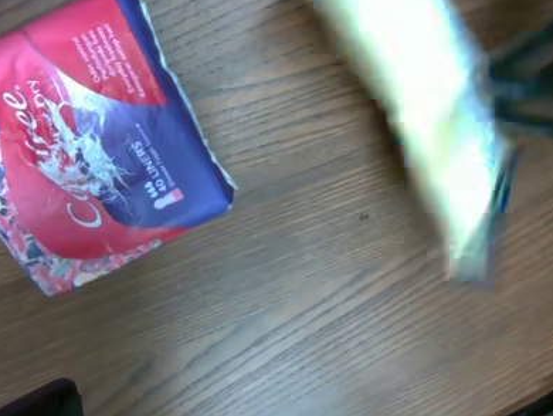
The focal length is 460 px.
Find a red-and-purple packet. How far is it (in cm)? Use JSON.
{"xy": [53, 114], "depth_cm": 22.9}
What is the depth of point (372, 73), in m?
0.301
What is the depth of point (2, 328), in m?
0.305
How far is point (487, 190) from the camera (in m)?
0.320
